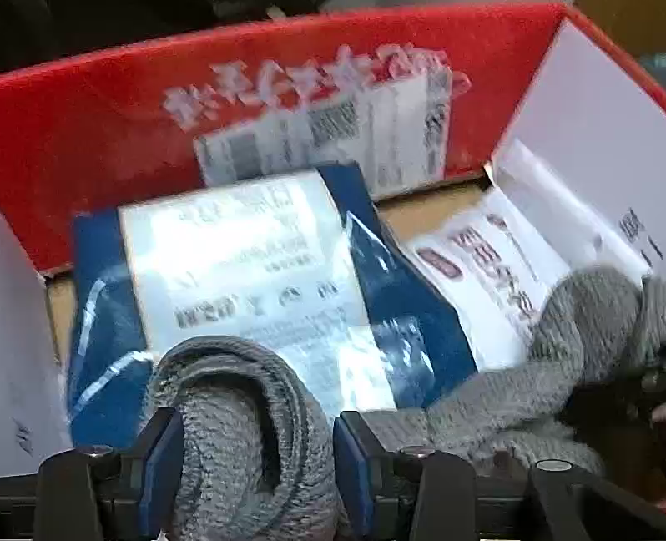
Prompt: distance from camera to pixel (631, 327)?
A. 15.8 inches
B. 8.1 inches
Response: B.

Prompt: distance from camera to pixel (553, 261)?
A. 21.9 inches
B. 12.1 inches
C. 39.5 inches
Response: B.

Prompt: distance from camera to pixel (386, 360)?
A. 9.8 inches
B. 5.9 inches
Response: A.

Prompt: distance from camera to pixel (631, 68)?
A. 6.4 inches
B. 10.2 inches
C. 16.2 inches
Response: B.

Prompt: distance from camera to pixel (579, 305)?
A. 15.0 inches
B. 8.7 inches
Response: B.

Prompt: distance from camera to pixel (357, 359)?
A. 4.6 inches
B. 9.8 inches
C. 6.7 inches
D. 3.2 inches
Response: B.

